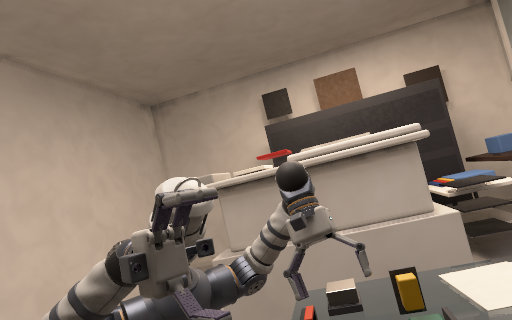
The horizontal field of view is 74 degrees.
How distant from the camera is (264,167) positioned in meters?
2.633

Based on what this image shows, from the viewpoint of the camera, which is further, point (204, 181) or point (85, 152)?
point (85, 152)

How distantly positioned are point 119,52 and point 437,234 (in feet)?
12.189

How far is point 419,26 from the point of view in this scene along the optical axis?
5.338m

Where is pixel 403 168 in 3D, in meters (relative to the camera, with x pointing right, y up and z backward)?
(0.805, -0.046, -1.859)

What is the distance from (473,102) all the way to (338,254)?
458.4 cm

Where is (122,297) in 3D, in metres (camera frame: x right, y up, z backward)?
(-0.197, -0.203, -0.502)

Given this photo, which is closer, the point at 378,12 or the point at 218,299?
the point at 218,299

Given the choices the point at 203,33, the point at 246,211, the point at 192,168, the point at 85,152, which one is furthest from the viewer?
the point at 192,168

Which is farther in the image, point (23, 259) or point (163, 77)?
point (163, 77)

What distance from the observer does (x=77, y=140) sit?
420.7 centimetres

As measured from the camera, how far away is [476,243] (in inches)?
140.37

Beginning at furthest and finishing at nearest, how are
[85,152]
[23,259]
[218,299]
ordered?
[85,152] → [23,259] → [218,299]

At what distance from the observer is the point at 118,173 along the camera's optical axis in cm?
484.8

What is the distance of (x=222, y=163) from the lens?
5.986 meters

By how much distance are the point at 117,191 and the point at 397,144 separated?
3.981 m

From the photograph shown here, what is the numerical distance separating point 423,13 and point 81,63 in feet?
15.567

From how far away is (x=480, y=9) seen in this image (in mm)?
5160

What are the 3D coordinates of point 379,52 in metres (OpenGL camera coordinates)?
(1.980, 1.723, -5.459)

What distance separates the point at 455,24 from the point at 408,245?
190.78 inches

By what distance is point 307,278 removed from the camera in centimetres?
188.0

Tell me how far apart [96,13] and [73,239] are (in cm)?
237.3

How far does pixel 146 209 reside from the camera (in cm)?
531.5
